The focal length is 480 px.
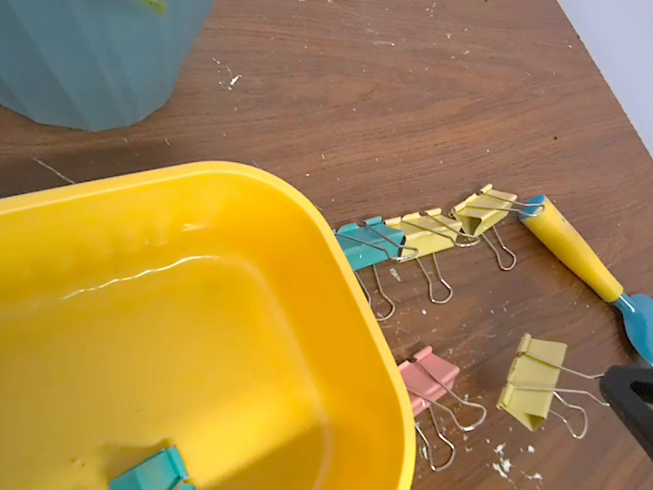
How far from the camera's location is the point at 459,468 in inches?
10.84

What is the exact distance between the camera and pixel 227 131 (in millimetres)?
302

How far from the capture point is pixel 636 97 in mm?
523

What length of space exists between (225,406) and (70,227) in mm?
104

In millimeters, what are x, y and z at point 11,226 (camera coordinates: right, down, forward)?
(-112, -6, 181)

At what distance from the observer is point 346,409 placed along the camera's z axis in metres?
0.239

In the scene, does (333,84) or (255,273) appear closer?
(255,273)

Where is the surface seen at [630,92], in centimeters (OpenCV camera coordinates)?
(35.3, -16.5, 52.7)

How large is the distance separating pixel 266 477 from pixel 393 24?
343 mm

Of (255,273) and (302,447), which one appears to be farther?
(255,273)

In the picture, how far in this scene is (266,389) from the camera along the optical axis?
248 millimetres

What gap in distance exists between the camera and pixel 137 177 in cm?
19.5

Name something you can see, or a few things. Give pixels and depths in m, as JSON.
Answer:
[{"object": "yellow clip", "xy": [534, 380], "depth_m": 0.288}, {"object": "table", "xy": [416, 70], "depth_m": 0.397}]

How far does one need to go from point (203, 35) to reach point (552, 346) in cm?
29.7

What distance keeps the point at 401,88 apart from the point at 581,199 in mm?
193

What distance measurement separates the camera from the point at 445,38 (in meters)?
0.432

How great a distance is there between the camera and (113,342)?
230 mm

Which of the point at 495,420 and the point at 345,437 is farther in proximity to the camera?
the point at 495,420
